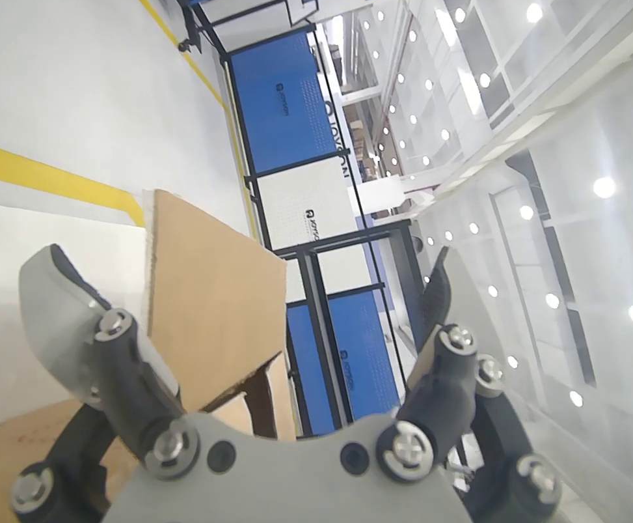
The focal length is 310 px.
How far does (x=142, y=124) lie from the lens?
5.015ft

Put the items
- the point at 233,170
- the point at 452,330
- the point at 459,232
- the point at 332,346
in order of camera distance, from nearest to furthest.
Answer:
1. the point at 452,330
2. the point at 332,346
3. the point at 233,170
4. the point at 459,232

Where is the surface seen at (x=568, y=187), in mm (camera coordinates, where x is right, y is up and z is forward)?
(3611, 1046, 4511)

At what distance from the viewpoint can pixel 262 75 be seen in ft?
10.562

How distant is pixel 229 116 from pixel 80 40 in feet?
6.788

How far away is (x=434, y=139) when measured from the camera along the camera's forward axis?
5.707 m

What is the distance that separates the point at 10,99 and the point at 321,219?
8.428 ft

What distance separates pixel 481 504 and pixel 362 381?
10.797 feet

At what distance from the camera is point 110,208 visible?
119.1cm

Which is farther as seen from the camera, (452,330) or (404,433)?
(452,330)

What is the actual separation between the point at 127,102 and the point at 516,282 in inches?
228.79

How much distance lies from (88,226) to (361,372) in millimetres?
3112

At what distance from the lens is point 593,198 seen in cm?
423.1

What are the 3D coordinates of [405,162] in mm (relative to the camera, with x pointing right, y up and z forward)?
(1707, 1891, 5966)

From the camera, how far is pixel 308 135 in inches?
125.06

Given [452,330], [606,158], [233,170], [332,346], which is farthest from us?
[606,158]

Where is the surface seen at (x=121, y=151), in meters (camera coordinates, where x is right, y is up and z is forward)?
(-0.902, 0.507, 1.326)

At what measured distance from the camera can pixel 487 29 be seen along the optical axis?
4.200 metres

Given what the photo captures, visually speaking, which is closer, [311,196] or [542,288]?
[311,196]

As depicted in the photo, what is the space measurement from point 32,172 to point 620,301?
18.985 ft

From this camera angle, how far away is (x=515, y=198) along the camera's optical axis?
204.80 inches

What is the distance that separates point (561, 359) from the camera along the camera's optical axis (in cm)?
485.6

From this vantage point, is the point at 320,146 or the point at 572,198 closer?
the point at 320,146
